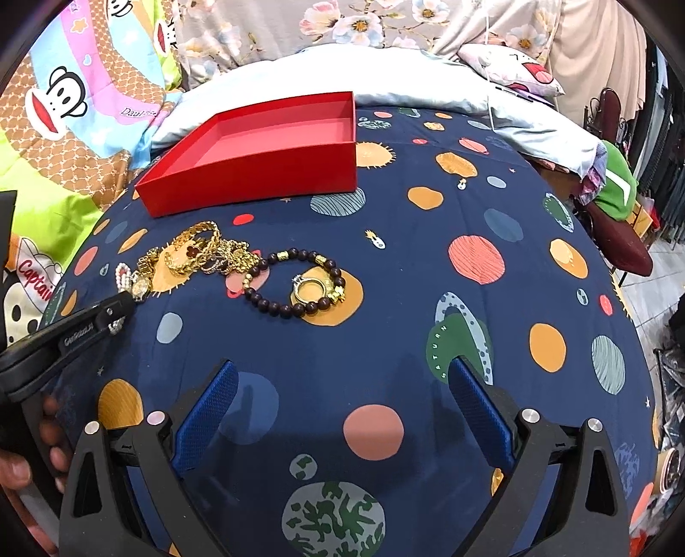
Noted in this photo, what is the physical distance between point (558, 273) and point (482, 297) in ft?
0.29

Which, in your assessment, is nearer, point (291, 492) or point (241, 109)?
point (291, 492)

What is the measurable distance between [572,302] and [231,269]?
268 mm

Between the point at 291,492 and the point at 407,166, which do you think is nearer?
the point at 291,492

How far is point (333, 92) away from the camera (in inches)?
13.26

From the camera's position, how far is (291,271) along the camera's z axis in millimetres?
185

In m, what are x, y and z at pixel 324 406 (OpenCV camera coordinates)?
(-0.010, 0.062, 0.129)

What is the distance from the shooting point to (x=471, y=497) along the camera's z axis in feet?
0.30

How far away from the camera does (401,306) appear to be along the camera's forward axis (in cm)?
16.2

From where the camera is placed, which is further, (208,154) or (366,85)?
(366,85)

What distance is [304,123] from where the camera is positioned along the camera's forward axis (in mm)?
368

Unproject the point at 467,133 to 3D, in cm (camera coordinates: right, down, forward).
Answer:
(19.8, -24.9, 34.1)

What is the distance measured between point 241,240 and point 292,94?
0.38m

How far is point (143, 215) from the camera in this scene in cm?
25.7

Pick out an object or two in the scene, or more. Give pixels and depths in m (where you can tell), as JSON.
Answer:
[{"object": "dark bead bracelet", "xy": [296, 283]}, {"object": "pale blue pillow", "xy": [428, 86], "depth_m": 0.445}]

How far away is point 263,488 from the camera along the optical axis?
4.03 inches

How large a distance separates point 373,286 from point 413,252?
4.3 centimetres

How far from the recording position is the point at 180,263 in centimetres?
19.8
